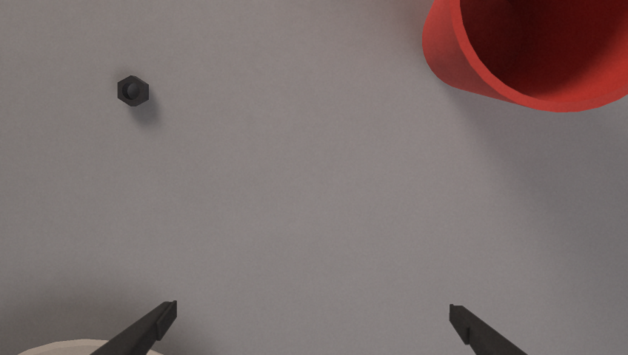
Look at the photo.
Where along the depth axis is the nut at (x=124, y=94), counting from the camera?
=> I'd estimate 9.6 inches.
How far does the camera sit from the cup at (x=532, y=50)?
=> 8.9 inches.
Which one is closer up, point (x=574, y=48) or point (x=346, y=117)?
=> Looks like point (x=574, y=48).
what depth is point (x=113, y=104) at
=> About 9.8 inches.
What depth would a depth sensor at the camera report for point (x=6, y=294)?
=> Its depth is about 10.4 inches.
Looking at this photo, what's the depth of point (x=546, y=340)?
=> Roughly 10.3 inches from the viewpoint.
